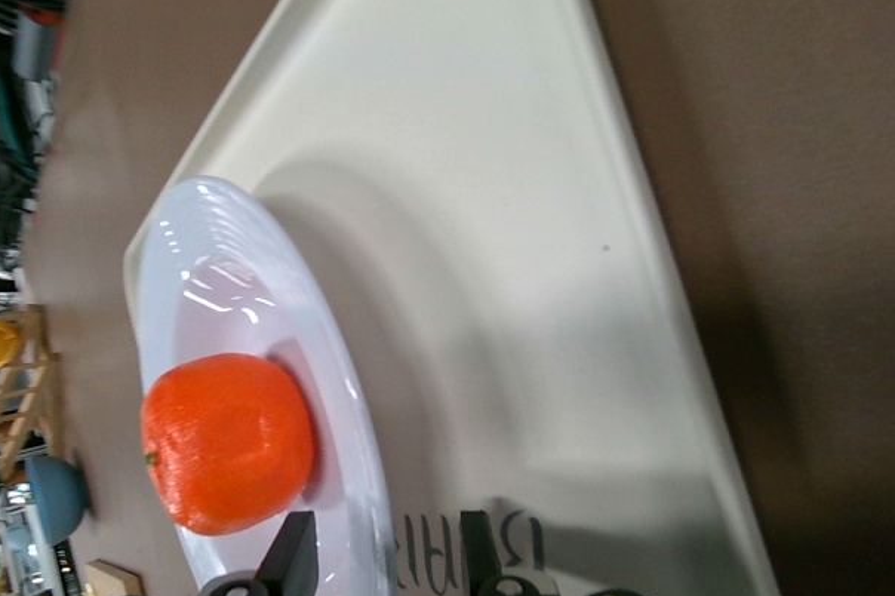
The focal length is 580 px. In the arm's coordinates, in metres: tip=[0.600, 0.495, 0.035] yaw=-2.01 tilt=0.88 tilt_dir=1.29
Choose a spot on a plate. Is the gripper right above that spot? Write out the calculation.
Plate: at (228, 286)
Where the gripper would land: (394, 535)
Gap right in the picture: about -0.126 m
Gap up in the picture: about 0.056 m
Picture right, in the arm's axes = (cos(yaw), sin(yaw)) = (cos(-2.01), sin(-2.01)) = (-0.425, -0.905)
Picture up, in the arm's axes = (-sin(yaw), cos(yaw)) = (0.905, -0.425)
Move = gap right * picture right + gap up * picture up = -0.126 * (-0.425, -0.905) + 0.056 * (0.905, -0.425) = (0.104, 0.090) m
Goal = tip + move = (0.600, 0.495) + (0.104, 0.090) = (0.704, 0.585) m
Distance to move = sqrt(0.104^2 + 0.090^2) = 0.138 m
Lined up (within 0.02 m)? 0.138 >= 0.02, so no
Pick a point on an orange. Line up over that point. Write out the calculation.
Orange: at (224, 417)
Where the gripper would land: (394, 535)
Gap right in the picture: about -0.084 m
Gap up in the picture: about 0.015 m
Picture right, in the arm's axes = (cos(yaw), sin(yaw)) = (cos(-2.01), sin(-2.01)) = (-0.425, -0.905)
Picture up, in the arm's axes = (-sin(yaw), cos(yaw)) = (0.905, -0.425)
Move = gap right * picture right + gap up * picture up = -0.084 * (-0.425, -0.905) + 0.015 * (0.905, -0.425) = (0.049, 0.070) m
Goal = tip + move = (0.600, 0.495) + (0.049, 0.070) = (0.649, 0.565) m
Distance to move = sqrt(0.049^2 + 0.070^2) = 0.085 m
Lined up already (within 0.02 m)? 0.085 >= 0.02, so no
